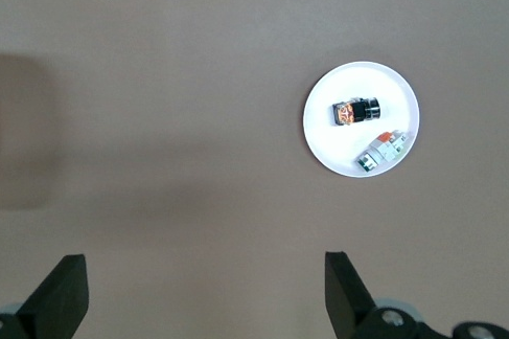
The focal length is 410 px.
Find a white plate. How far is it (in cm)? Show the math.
Pixel: (338, 145)
Edges: (310, 145), (413, 93)
Apparent size = sqrt((413 - 310)^2 + (145 - 93)^2) = 115 px
Physical size: about 18.3 cm
Depth = focal length * physical size / apparent size = 410 * 18.3 / 115 = 65.2 cm
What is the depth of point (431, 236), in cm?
67.6
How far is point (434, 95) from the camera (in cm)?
65.3
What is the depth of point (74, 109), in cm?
65.7
